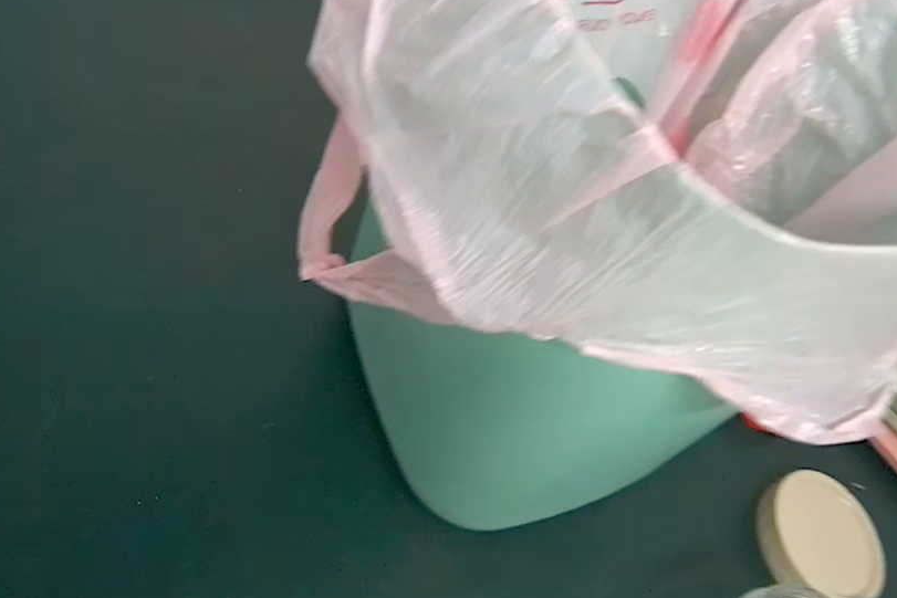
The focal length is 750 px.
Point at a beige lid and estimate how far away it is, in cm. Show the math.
Pixel: (820, 543)
Opposite edges: (758, 511), (884, 557)
Apparent size = sqrt((884 - 758)^2 + (557 - 511)^2) = 134 px
Actual size ≈ 8.7 cm
Depth = focal length * actual size / apparent size = 750 * 8.7 / 134 = 48.7 cm
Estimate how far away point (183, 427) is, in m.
0.362
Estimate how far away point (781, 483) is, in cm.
47.2
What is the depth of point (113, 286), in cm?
38.9
